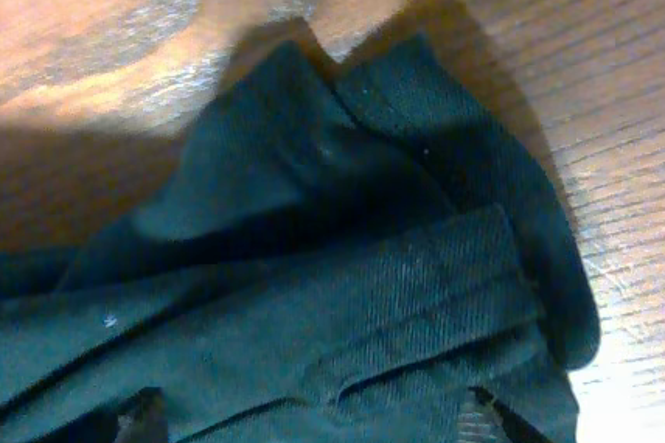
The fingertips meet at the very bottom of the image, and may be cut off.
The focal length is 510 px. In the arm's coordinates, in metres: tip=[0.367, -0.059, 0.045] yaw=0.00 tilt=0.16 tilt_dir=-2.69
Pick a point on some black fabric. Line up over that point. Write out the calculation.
Black fabric: at (339, 279)
Spot straight below the gripper: (324, 357)
Gap right in the image ≈ 0.002 m
Gap up in the image ≈ 0.018 m
Image right, in the arm's axes = (cos(yaw), sin(yaw)) = (cos(0.00), sin(0.00)) = (1.000, 0.000)
Image up, in the arm's axes = (-sin(yaw), cos(yaw)) = (0.000, 1.000)
Move = gap right × image right + gap up × image up = 0.002 × (1.000, 0.000) + 0.018 × (0.000, 1.000) = (0.002, 0.018) m
Target = tip + move = (0.367, -0.059) + (0.002, 0.018) = (0.369, -0.041) m
Distance to move = √(0.002² + 0.018²) = 0.018 m
Lined up to begin with (within 0.02 m)? 0.018 < 0.02, so yes
